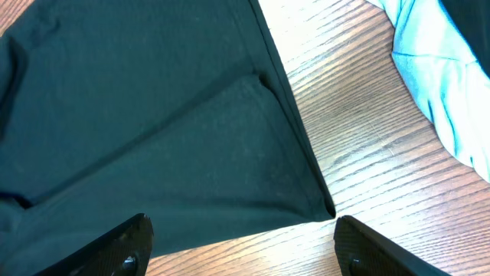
Gripper-view vertical move to the dark fabric at (468, 12) = Up
left or right from the fingertips to the cloth at (446, 80) = Right
the dark fabric at (468, 12) side-to-side offset relative to the gripper = 150 mm right
lateral correction for the black garment at (151, 126) = Left
the cloth at (446, 80) forward offset from the fingertips along the approach axis = 110 mm
Cam-frame gripper up/down to face the cloth at (446, 80) = Up
